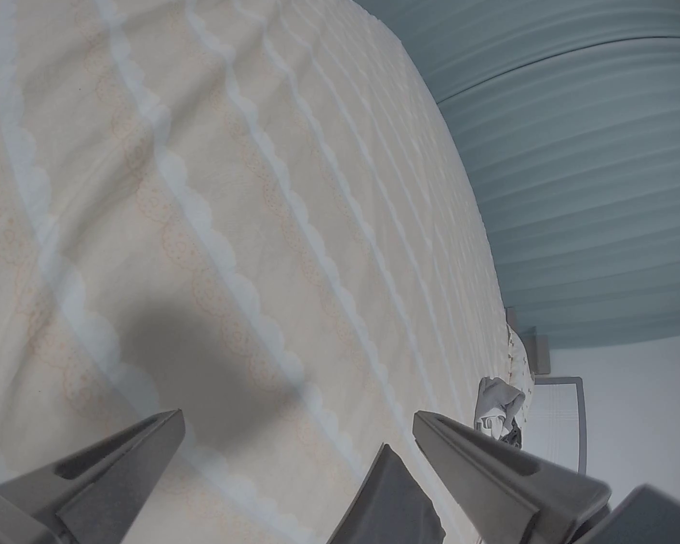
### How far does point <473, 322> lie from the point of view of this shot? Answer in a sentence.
From where the picture was taken, point <473, 322> is about 57.5 cm away.

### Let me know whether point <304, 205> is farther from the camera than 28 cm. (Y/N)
N

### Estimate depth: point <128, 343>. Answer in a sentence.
Looking through the camera, point <128, 343> is about 8.5 cm away.

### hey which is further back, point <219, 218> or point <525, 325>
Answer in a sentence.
Between point <219, 218> and point <525, 325>, the greater distance from the camera belongs to point <525, 325>.

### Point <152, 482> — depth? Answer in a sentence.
Measured from the camera, point <152, 482> is 4.8 cm away.

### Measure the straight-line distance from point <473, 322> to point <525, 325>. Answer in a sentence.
The vector from point <473, 322> to point <525, 325> has a length of 146.0 cm.

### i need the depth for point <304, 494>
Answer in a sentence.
From the viewpoint of this photo, point <304, 494> is 13.8 cm away.

